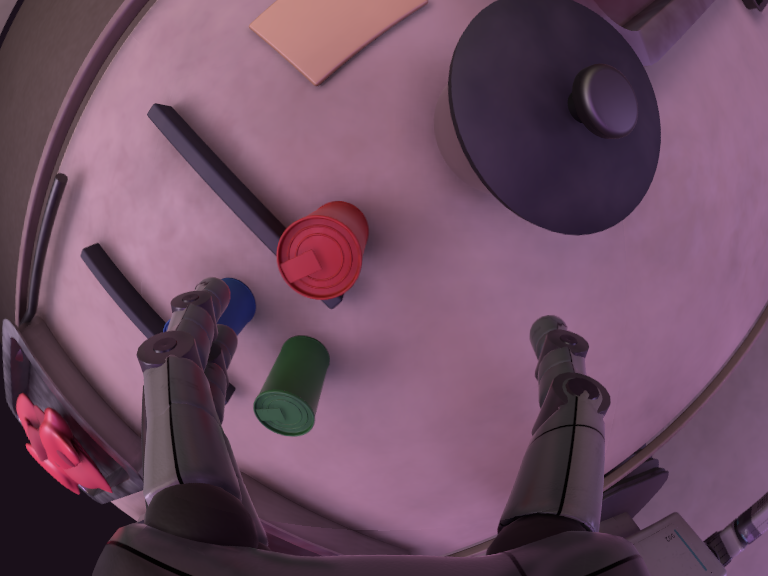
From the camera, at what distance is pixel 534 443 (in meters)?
0.06

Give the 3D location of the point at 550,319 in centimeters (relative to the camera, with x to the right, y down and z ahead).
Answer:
(7.3, 1.4, 12.1)

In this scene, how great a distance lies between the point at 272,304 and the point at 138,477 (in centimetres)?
42.8

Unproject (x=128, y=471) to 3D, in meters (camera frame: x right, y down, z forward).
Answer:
(-0.433, 0.311, 0.328)

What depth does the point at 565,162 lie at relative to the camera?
12.8 centimetres

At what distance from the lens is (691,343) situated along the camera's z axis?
0.32m

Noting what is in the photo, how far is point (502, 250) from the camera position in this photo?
273 millimetres

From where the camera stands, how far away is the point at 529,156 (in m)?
0.13

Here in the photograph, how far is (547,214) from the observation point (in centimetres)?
13.9

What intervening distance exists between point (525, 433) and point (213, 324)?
419 millimetres

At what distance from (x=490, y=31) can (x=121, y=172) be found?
14.33 inches

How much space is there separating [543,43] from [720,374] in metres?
0.75

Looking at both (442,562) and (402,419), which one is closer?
(442,562)

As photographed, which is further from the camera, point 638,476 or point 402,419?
point 638,476

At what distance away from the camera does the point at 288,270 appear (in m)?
0.19

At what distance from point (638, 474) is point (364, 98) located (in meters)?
0.91

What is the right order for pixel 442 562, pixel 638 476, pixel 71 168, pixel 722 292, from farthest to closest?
pixel 638 476, pixel 722 292, pixel 71 168, pixel 442 562

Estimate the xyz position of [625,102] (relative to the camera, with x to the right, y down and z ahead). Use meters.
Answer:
(0.108, -0.083, 0.090)

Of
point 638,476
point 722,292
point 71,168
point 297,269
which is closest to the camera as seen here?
point 297,269

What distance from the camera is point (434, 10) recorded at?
0.625 feet

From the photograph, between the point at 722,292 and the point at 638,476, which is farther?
the point at 638,476

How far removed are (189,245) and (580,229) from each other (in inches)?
13.00

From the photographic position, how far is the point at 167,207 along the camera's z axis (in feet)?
0.83
